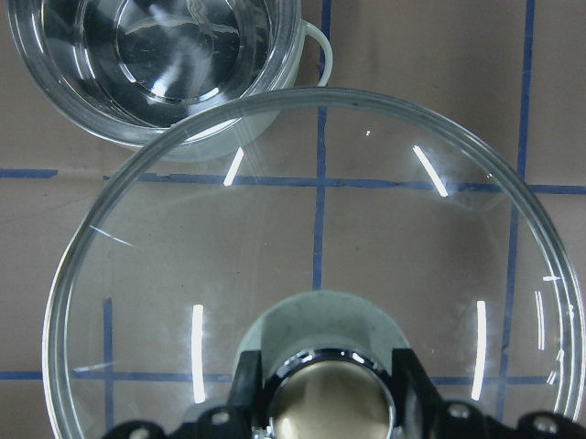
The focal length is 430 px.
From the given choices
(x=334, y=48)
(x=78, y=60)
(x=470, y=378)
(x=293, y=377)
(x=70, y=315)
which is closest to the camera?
(x=293, y=377)

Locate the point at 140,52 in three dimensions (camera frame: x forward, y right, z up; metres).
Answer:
(0.440, -0.160, 0.173)

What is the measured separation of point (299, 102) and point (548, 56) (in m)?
0.439

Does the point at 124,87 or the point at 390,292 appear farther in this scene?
the point at 390,292

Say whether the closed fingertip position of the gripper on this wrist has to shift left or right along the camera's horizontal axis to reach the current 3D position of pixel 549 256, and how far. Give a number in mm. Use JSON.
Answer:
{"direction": "right", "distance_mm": 108}

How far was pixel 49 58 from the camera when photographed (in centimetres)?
35.7

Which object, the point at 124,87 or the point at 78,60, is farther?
the point at 124,87

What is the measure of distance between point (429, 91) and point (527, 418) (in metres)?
0.446

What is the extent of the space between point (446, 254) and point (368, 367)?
15.81 inches

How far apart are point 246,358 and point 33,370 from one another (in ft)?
1.577

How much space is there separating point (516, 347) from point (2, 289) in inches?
24.42

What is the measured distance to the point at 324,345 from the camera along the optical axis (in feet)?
0.482

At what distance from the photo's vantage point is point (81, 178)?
0.487 m

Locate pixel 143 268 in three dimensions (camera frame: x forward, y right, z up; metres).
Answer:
(0.496, -0.176, -0.057)

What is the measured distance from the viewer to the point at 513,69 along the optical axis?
0.494m

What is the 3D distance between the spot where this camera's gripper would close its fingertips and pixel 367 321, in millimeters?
25

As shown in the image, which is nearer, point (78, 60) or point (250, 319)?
point (78, 60)

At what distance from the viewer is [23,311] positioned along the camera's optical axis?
0.497 m

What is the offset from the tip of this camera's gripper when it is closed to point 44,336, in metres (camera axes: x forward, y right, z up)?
(0.035, -0.127, 0.004)

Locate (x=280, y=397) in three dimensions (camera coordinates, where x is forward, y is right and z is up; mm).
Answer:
(137, -5, -57)

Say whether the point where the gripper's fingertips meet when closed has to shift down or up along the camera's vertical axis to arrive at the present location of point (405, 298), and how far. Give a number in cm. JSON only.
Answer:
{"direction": "down", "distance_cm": 3.8}

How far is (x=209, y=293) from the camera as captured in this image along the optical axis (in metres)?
0.499

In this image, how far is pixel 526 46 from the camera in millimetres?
493

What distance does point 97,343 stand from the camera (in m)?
0.503

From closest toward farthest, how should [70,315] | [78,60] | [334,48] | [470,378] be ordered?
1. [70,315]
2. [78,60]
3. [334,48]
4. [470,378]

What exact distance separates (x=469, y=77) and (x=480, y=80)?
0.014 metres

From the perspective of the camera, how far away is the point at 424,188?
50.2 cm
